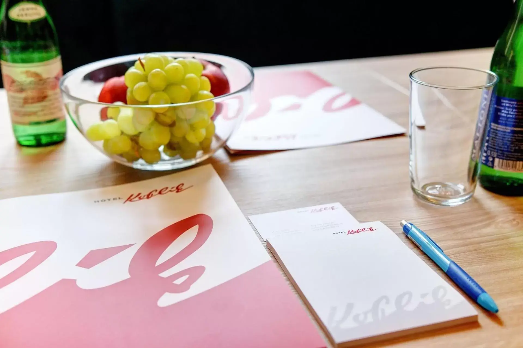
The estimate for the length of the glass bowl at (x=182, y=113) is 17.2cm.
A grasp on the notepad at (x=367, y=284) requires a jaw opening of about 9.2cm.
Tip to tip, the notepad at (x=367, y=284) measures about 16.1cm.
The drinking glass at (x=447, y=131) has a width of 6.4cm.
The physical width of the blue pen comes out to 1.1cm.
